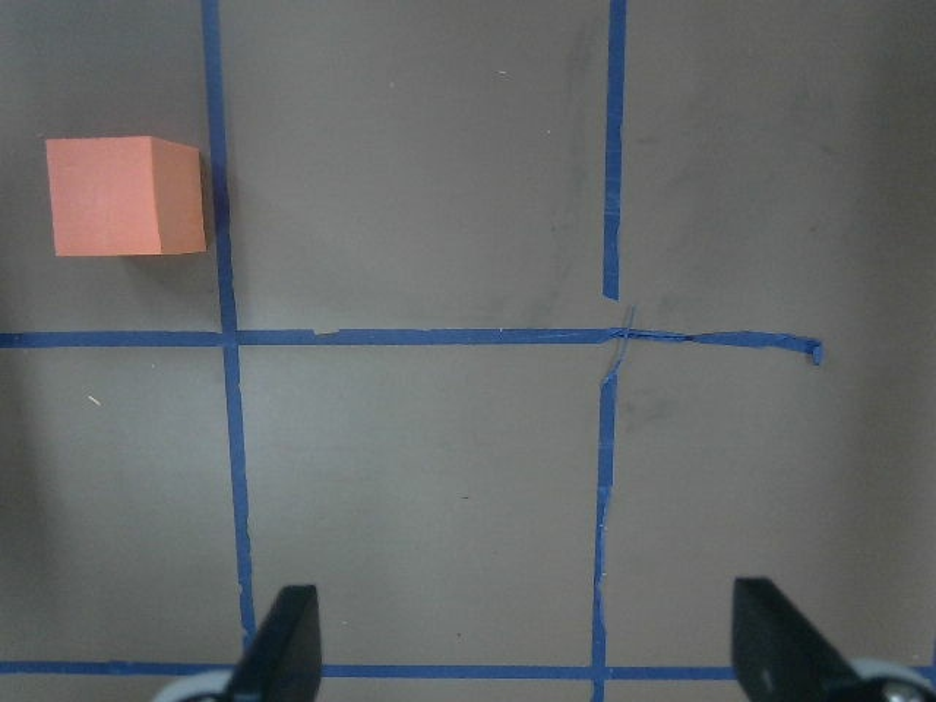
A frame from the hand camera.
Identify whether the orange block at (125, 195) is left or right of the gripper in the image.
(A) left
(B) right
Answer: A
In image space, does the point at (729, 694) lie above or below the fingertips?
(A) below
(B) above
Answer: A
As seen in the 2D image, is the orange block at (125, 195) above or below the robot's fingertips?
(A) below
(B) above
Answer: B
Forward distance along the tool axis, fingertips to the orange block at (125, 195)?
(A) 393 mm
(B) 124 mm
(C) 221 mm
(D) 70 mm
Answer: C
